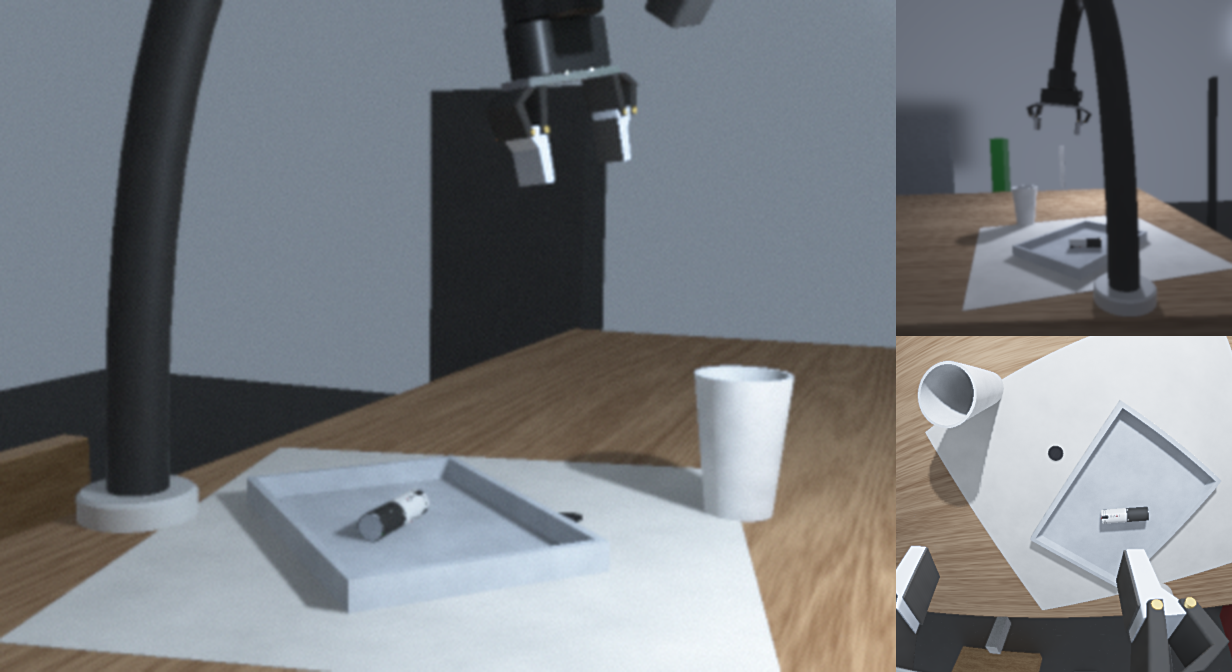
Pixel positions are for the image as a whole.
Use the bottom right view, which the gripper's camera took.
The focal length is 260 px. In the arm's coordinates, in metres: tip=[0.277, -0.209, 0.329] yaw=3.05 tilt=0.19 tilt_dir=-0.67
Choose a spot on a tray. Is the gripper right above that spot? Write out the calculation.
Tray: pixel (1124, 483)
Going straight down, the gripper lands at: (1074, 441)
Offset right in the image ≈ 0.075 m
Offset up in the image ≈ -0.054 m
Image right, in the arm's axes = (cos(yaw), sin(yaw)) = (cos(3.05), sin(3.05)) = (-0.996, 0.091)
Image up, in the arm's axes = (-sin(yaw), cos(yaw)) = (-0.091, -0.996)
Move = offset right × image right + offset up × image up = 0.075 × (-0.996, 0.091) + (-0.054) × (-0.091, -0.996) = (-0.070, 0.061) m
Target = tip + move = (0.277, -0.209) + (-0.070, 0.061) = (0.207, -0.148) m
Length of the move = √((-0.070)² + 0.061²) = 0.093 m
Lined up (within 0.02 m)? 0.093 ≥ 0.02, so no
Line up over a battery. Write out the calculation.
Battery: pixel (1125, 515)
Going straight down, the gripper lands at: (1074, 441)
Offset right in the image ≈ 0.081 m
Offset up in the image ≈ -0.096 m
Image right, in the arm's axes = (cos(yaw), sin(yaw)) = (cos(3.05), sin(3.05)) = (-0.996, 0.091)
Image up, in the arm's axes = (-sin(yaw), cos(yaw)) = (-0.091, -0.996)
Move = offset right × image right + offset up × image up = 0.081 × (-0.996, 0.091) + (-0.096) × (-0.091, -0.996) = (-0.072, 0.103) m
Target = tip + move = (0.277, -0.209) + (-0.072, 0.103) = (0.205, -0.106) m
Length of the move = √((-0.072)² + 0.103²) = 0.126 m
Lined up already (within 0.02 m)? 0.126 ≥ 0.02, so no
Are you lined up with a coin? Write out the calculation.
Coin: pixel (1055, 453)
Going straight down, the gripper lands at: (1074, 441)
Offset right in the image ≈ -0.025 m
Offset up in the image ≈ -0.018 m
Image right, in the arm's axes = (cos(yaw), sin(yaw)) = (cos(3.05), sin(3.05)) = (-0.996, 0.091)
Image up, in the arm's axes = (-sin(yaw), cos(yaw)) = (-0.091, -0.996)
Move = offset right × image right + offset up × image up = -0.025 × (-0.996, 0.091) + (-0.018) × (-0.091, -0.996) = (0.027, 0.016) m
Target = tip + move = (0.277, -0.209) + (0.027, 0.016) = (0.304, -0.193) m
Length of the move = √(0.027² + 0.016²) = 0.031 m
Lined up (within 0.02 m)? 0.031 ≥ 0.02, so no
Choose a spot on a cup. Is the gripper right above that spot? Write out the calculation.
Cup: pixel (956, 393)
Going straight down, the gripper lands at: (1074, 441)
Offset right in the image ≈ -0.150 m
Offset up in the image ≈ 0.076 m
Image right, in the arm's axes = (cos(yaw), sin(yaw)) = (cos(3.05), sin(3.05)) = (-0.996, 0.091)
Image up, in the arm's axes = (-sin(yaw), cos(yaw)) = (-0.091, -0.996)
Move = offset right × image right + offset up × image up = -0.150 × (-0.996, 0.091) + 0.076 × (-0.091, -0.996) = (0.142, -0.089) m
Target = tip + move = (0.277, -0.209) + (0.142, -0.089) = (0.419, -0.298) m
Length of the move = √(0.142² + (-0.089)²) = 0.168 m
Lined up (within 0.02 m)? 0.168 ≥ 0.02, so no
